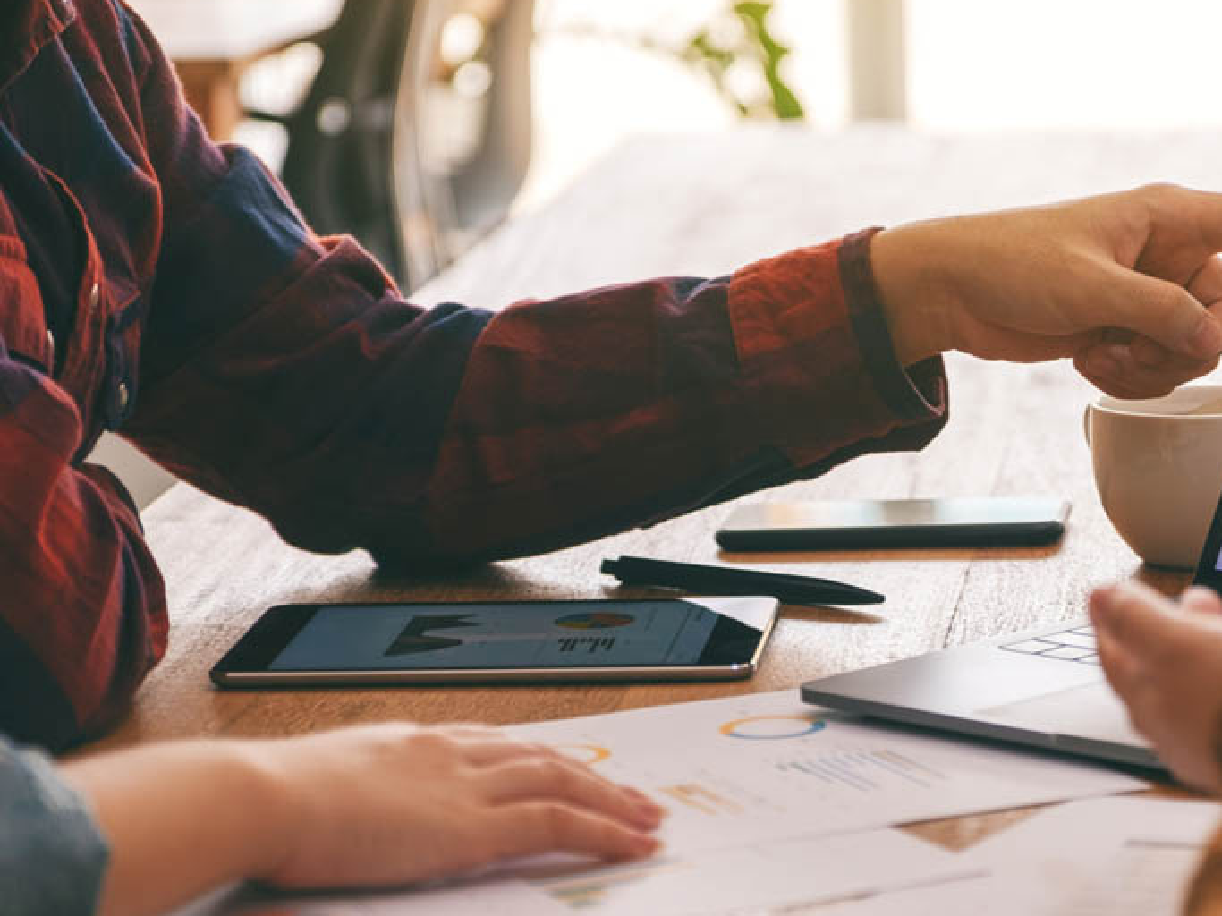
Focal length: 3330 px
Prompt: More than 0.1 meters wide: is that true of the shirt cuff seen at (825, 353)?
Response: nope

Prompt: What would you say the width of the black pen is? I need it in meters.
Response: around 0.01 meters

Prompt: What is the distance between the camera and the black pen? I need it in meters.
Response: around 1.27 meters

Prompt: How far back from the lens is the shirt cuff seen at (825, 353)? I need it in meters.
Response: around 1.28 meters

